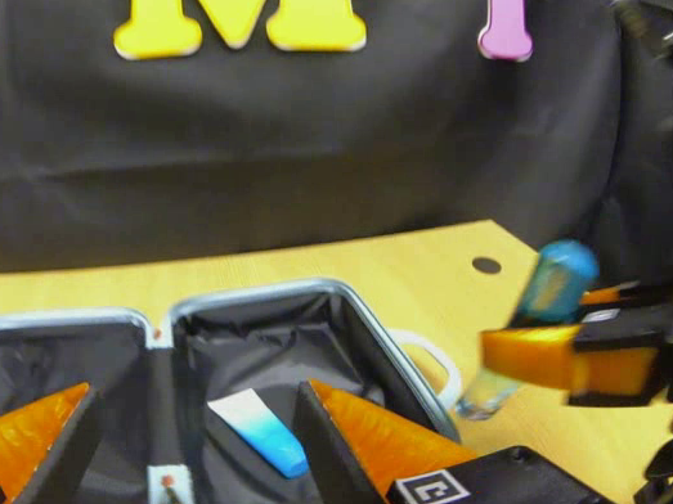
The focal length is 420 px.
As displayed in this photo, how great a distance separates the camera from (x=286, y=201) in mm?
592

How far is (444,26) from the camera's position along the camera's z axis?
1.768 ft

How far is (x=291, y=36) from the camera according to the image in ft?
1.528

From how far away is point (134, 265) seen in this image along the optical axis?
0.547 m

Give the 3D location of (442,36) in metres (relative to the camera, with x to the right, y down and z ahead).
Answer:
(0.193, -0.364, 0.546)

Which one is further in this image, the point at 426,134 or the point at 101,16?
the point at 426,134

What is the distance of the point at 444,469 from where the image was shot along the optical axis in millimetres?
86

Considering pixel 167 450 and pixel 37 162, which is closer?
pixel 167 450

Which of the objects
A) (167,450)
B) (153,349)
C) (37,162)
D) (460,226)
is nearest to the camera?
(167,450)

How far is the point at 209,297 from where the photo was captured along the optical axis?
43.2cm

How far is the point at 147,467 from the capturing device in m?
0.253

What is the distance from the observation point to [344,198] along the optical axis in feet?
2.070

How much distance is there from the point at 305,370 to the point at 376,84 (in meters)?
0.442

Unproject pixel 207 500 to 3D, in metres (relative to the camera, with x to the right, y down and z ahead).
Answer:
(-0.082, 0.233, 0.264)

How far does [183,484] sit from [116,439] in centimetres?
8.3

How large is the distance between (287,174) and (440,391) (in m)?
0.382

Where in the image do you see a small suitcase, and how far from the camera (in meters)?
(252, 496), 0.279 meters

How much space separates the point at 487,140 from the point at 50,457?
2.482 feet
